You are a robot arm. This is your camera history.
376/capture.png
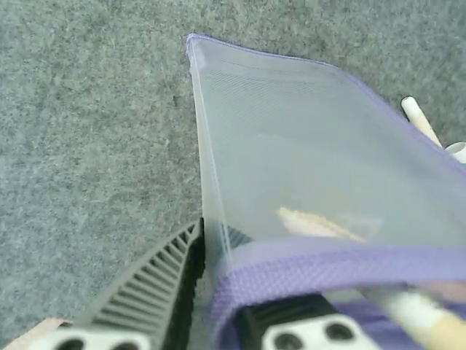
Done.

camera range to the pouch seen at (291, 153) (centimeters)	23.8
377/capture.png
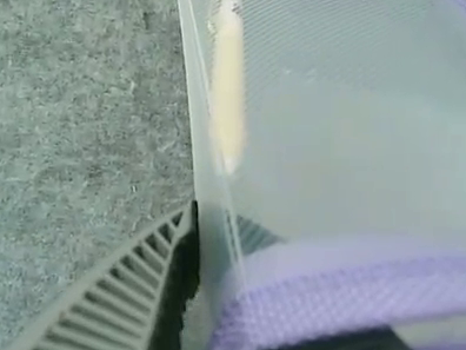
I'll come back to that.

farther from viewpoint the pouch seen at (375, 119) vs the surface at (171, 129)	surface at (171, 129)
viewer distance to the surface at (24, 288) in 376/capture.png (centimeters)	23.7
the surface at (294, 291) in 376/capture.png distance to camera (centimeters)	8.5
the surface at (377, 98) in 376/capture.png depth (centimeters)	28.8
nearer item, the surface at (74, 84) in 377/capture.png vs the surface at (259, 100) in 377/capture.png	surface at (259, 100) in 377/capture.png
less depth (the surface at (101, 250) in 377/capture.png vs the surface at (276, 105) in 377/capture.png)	surface at (276, 105) in 377/capture.png
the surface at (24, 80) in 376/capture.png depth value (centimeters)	23.0
